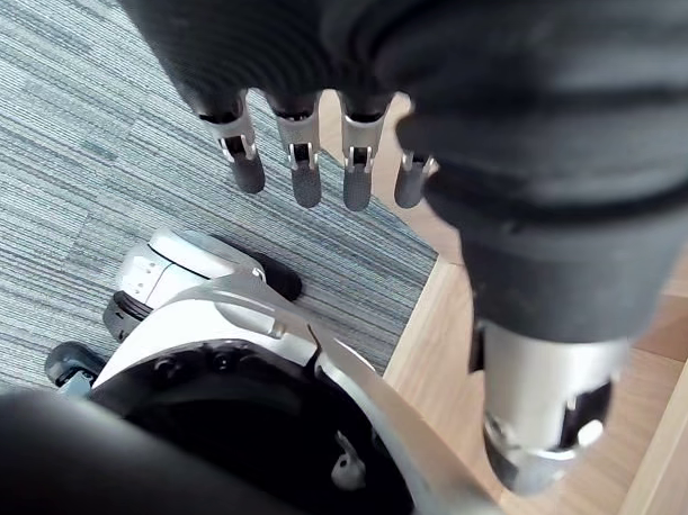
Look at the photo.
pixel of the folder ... No folder visible.
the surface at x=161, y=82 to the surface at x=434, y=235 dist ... 0.504 metres.
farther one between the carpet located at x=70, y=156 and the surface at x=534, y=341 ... The carpet located at x=70, y=156.
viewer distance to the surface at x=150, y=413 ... 0.133 metres.
